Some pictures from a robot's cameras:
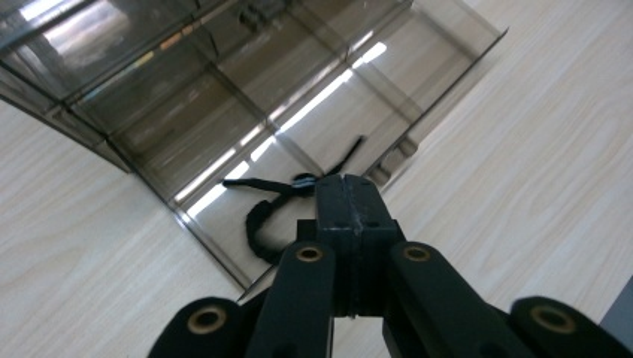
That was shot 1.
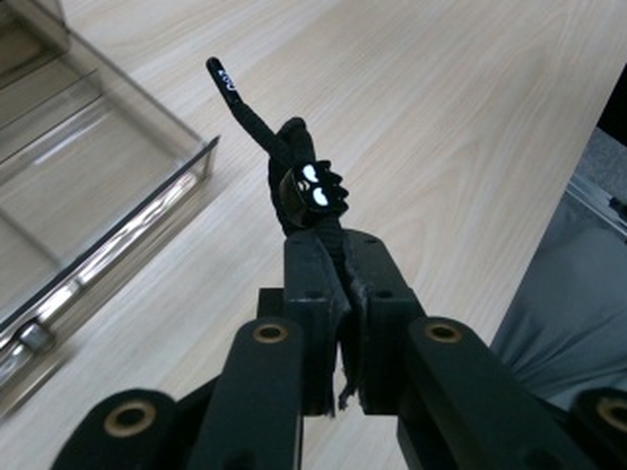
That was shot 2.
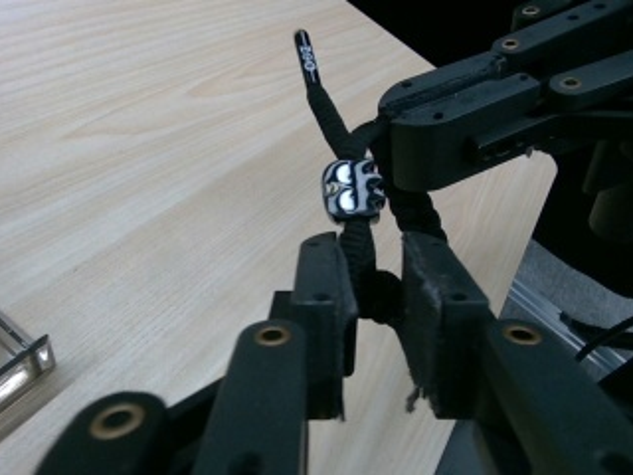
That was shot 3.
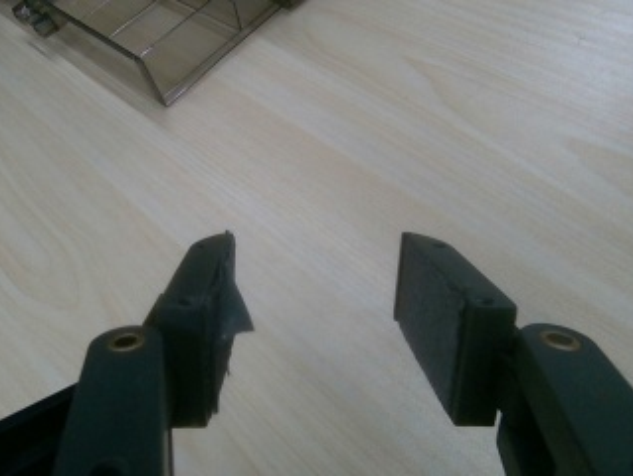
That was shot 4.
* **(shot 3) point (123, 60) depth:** 30 centimetres
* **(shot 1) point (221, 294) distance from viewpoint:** 18 centimetres
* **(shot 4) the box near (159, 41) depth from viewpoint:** 20 centimetres
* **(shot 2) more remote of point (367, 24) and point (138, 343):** point (367, 24)
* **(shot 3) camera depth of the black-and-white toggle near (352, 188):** 10 centimetres
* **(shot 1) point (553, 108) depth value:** 23 centimetres
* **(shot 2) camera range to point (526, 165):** 28 centimetres
